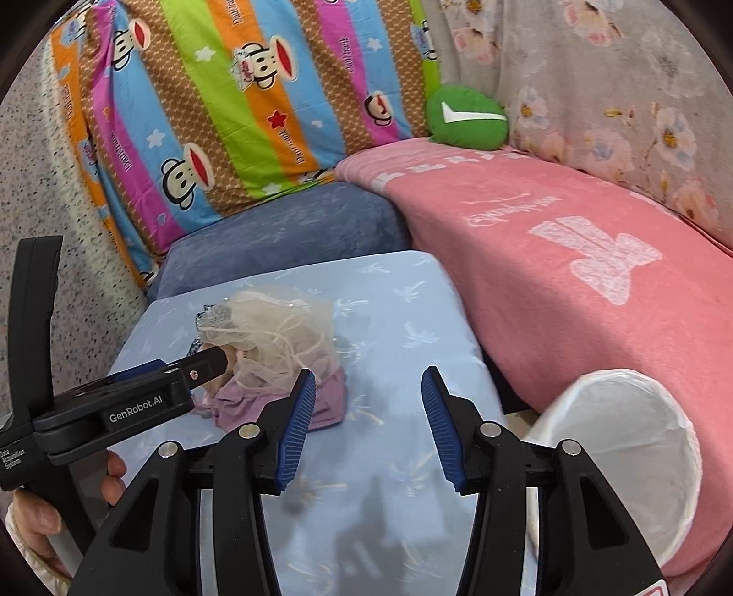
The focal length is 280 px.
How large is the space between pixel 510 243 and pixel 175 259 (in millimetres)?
870

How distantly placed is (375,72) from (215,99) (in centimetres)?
57.7

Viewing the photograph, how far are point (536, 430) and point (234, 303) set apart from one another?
1.202 ft

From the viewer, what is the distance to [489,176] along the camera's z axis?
660mm

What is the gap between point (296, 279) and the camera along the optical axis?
0.491 meters

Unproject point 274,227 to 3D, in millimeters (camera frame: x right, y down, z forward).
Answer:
(-265, -230, 750)

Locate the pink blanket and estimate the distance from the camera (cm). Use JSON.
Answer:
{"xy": [572, 284], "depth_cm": 31.2}

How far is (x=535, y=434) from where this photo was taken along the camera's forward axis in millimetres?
209

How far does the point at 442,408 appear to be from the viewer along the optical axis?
9.4cm

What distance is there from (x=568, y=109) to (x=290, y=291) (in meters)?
1.023

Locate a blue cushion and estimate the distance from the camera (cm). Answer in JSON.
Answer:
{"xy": [284, 234], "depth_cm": 69.9}

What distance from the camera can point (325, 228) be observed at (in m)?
0.710

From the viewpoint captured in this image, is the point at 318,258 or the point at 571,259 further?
the point at 318,258

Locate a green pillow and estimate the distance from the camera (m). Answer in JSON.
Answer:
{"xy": [467, 117], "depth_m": 0.898}

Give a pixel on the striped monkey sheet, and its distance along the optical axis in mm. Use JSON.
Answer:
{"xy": [228, 92], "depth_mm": 611}

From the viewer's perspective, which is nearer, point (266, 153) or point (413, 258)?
point (413, 258)

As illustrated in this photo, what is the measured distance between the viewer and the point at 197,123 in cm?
62.8

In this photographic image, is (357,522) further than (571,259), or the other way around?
(571,259)

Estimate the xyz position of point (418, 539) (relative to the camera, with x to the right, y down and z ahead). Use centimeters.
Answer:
(4.2, 19.0, 17.4)

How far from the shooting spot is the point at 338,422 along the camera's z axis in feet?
0.907

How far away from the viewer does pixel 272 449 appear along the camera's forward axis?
0.075 metres
